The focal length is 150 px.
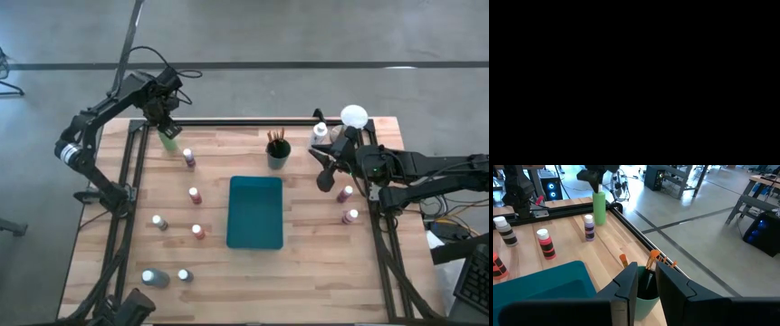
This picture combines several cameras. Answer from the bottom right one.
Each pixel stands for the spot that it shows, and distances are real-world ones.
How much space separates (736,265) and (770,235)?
0.714 meters

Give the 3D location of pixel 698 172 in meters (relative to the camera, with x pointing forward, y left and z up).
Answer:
(3.540, -1.542, 1.751)

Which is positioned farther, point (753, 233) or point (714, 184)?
point (714, 184)

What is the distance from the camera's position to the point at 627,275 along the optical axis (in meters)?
0.081

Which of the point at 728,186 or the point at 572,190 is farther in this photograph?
the point at 728,186

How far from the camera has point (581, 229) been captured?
0.602m

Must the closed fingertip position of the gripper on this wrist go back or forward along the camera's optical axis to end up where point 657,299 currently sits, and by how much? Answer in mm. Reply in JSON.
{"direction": "forward", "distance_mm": 166}

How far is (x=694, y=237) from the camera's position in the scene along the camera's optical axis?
2.213m

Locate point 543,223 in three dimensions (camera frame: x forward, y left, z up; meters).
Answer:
(0.604, 0.386, 0.089)

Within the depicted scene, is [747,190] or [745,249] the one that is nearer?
[745,249]

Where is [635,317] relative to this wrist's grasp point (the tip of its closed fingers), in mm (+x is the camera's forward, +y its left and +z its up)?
(231, 10, -154)

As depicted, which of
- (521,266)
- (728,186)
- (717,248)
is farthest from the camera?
(728,186)

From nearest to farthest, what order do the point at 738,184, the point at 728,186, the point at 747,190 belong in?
the point at 747,190
the point at 728,186
the point at 738,184

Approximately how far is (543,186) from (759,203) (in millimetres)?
3166

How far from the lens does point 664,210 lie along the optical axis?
277.7cm

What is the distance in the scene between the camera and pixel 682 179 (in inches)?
129.88

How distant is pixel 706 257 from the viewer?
1.898 meters

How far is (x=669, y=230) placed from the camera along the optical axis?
7.426ft

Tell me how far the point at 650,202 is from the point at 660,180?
2.680 feet

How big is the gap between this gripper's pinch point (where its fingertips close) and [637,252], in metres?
0.432

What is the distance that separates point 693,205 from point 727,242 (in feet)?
4.091

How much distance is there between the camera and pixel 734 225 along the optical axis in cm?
264.9

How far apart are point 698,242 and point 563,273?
81.56 inches

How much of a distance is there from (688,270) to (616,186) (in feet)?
5.842

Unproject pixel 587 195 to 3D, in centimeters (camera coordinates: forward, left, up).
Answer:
(281.6, 92.3, 94.3)

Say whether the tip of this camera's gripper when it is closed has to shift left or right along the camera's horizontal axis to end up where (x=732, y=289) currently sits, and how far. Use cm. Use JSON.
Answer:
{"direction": "right", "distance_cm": 101.8}

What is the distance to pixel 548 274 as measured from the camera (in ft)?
1.189
